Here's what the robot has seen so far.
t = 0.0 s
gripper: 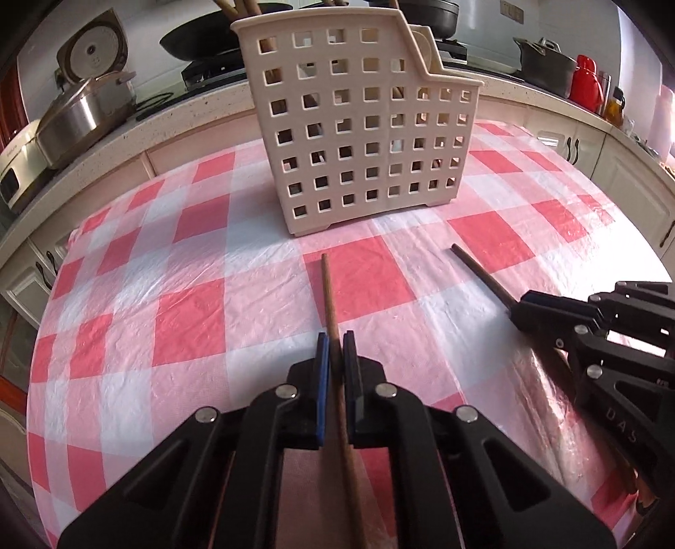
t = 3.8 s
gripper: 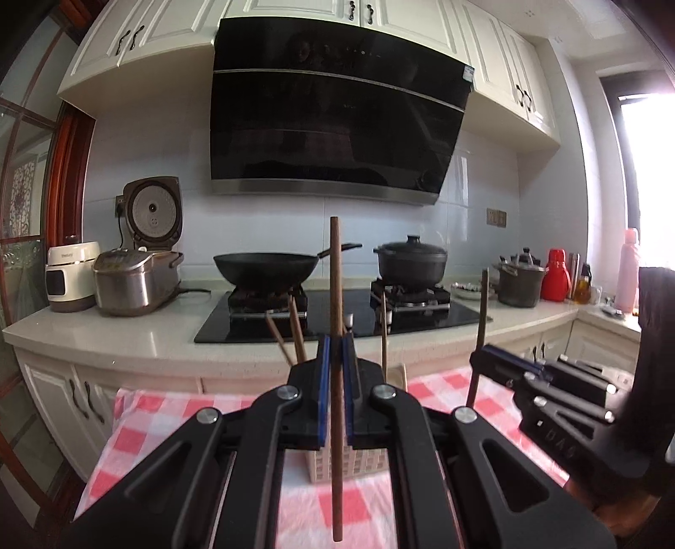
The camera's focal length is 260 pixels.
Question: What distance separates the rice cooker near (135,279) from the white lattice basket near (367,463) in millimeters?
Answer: 700

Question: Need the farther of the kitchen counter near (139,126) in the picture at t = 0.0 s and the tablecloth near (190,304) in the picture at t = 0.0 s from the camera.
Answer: kitchen counter

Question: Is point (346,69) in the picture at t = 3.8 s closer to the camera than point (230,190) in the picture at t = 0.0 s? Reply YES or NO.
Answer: NO

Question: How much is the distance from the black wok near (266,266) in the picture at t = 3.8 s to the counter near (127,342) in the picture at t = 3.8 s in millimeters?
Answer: 395

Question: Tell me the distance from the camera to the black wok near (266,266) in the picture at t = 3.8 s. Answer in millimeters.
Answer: 620

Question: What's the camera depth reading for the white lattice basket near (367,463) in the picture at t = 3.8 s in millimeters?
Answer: 281

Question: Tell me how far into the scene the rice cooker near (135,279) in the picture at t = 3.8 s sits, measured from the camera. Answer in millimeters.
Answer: 562

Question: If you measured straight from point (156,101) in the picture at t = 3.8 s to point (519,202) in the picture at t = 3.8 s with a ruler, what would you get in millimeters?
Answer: 2040

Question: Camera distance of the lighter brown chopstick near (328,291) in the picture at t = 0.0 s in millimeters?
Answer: 150

